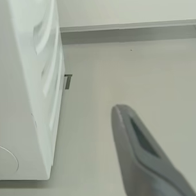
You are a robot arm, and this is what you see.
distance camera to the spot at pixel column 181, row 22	41.7 inches
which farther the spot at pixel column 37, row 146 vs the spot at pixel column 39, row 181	The spot at pixel column 39, row 181
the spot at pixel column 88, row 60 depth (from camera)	41.6 inches
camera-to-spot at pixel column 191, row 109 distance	32.1 inches
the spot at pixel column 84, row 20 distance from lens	41.1 inches
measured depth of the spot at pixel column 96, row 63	40.8 inches
